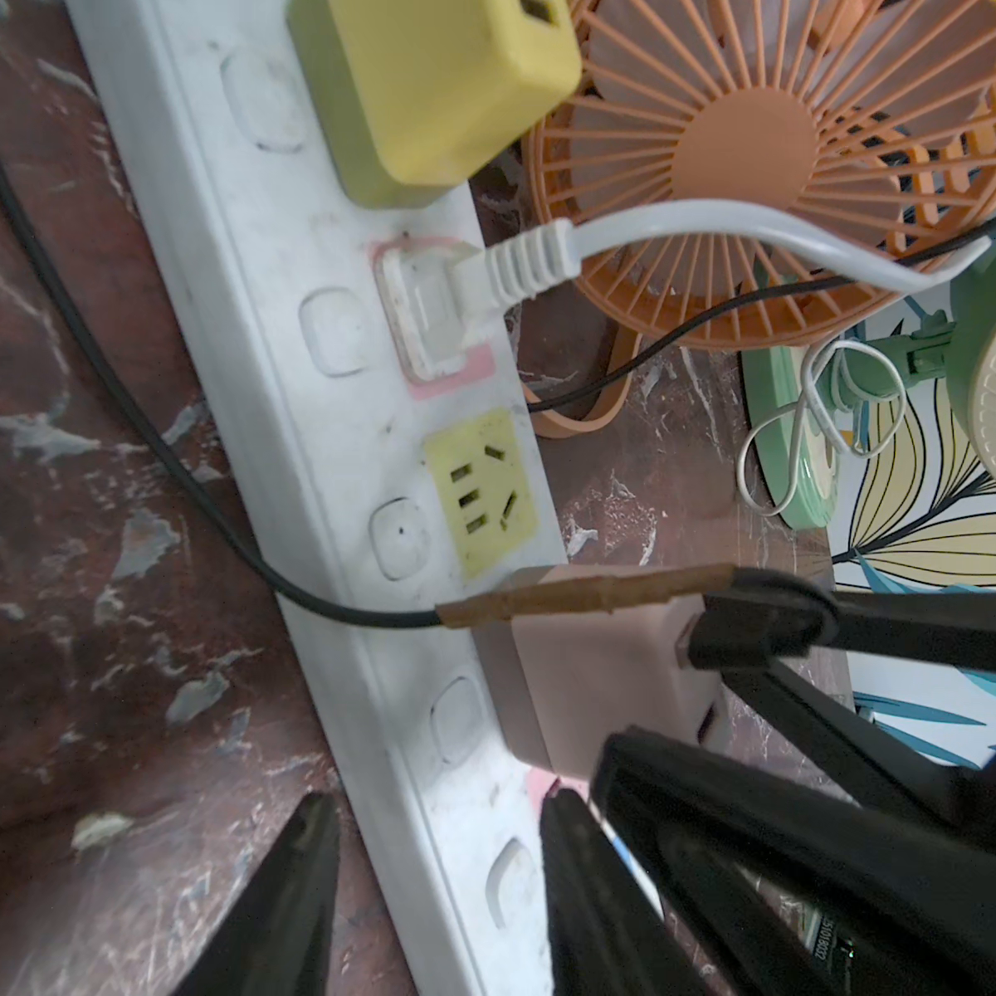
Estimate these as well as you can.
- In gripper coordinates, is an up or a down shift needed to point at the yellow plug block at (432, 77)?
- up
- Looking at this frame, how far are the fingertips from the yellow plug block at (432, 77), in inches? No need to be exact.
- approx. 5 in
